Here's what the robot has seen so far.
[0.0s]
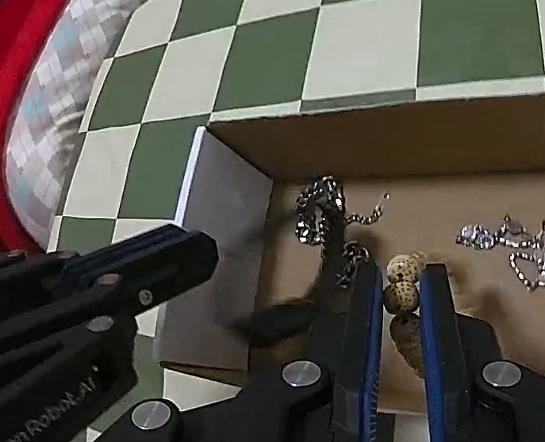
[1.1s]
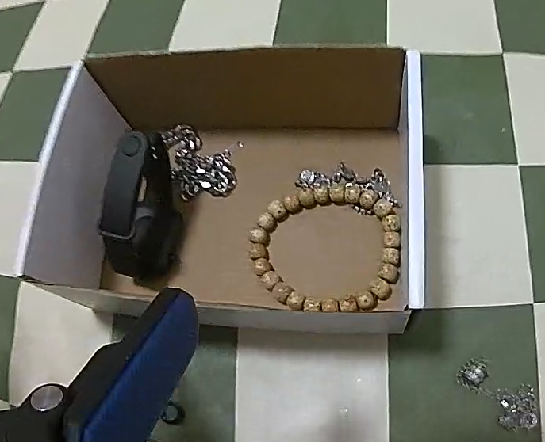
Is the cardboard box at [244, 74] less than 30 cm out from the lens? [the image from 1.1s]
yep

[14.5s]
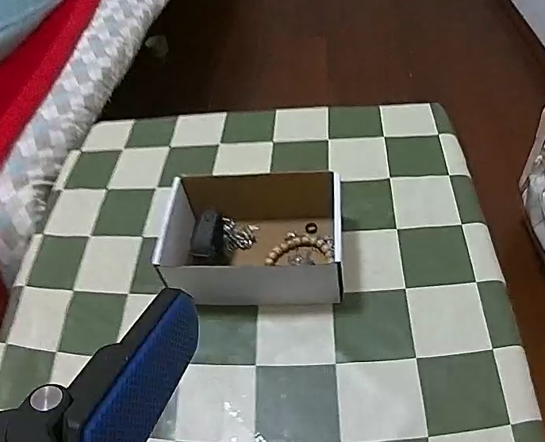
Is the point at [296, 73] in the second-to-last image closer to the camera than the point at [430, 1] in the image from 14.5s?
yep

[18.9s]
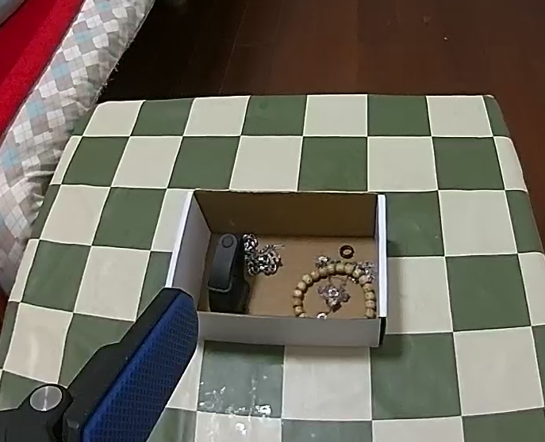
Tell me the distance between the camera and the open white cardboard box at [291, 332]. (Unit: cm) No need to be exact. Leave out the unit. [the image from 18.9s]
41

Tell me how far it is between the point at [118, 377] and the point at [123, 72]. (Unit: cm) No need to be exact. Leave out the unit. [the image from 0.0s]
38

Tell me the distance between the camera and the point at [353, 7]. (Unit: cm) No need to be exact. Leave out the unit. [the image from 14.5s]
186

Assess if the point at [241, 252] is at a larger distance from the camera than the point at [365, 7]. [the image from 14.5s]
nope

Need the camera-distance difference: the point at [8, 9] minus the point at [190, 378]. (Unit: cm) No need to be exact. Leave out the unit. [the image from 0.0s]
26

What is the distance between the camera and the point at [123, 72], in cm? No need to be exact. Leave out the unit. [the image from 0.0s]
43

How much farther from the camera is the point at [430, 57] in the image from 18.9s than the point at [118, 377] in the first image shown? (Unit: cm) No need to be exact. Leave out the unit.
117

